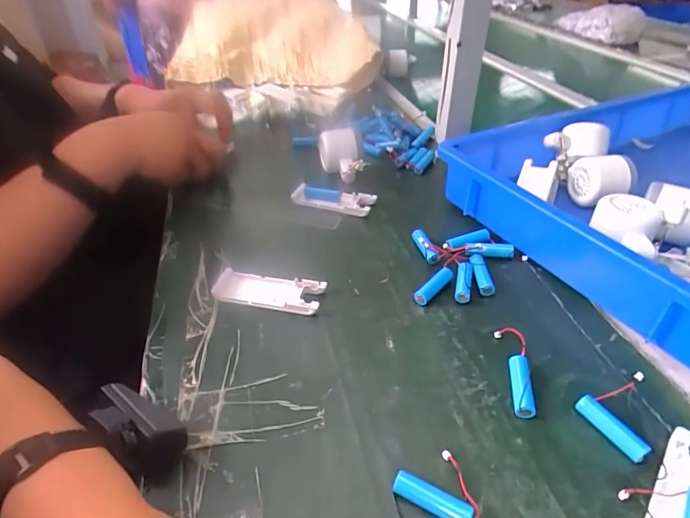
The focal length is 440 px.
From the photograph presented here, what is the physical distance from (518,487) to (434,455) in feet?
0.182

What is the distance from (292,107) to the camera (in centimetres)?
86.1

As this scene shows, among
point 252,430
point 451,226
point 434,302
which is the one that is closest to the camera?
point 252,430

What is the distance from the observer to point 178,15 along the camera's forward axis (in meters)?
1.295

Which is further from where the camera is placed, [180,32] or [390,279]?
[180,32]

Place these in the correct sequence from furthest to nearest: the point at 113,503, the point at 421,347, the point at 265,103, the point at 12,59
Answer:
1. the point at 265,103
2. the point at 12,59
3. the point at 421,347
4. the point at 113,503

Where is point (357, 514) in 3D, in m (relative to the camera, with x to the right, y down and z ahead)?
(0.008, 0.160, 0.274)

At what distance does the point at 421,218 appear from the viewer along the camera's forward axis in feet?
1.776

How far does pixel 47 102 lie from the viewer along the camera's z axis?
0.658 metres

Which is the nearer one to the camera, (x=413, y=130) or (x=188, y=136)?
(x=188, y=136)

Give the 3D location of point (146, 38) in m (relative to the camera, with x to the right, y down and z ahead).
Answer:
(-0.744, -0.827, 1.636)

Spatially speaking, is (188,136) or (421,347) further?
(188,136)

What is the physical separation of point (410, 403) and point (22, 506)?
245mm

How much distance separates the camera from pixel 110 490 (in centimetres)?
24.0

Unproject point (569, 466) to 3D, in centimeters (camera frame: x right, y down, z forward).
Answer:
(15.2, 14.0, 29.5)

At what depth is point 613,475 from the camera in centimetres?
28.8

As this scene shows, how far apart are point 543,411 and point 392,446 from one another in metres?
0.117

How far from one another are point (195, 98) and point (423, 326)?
2.072 ft

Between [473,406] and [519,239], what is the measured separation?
253mm

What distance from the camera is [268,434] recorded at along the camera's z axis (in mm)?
316

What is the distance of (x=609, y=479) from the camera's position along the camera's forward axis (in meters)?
0.287

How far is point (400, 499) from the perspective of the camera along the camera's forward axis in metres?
0.279

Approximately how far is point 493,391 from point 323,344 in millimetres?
143
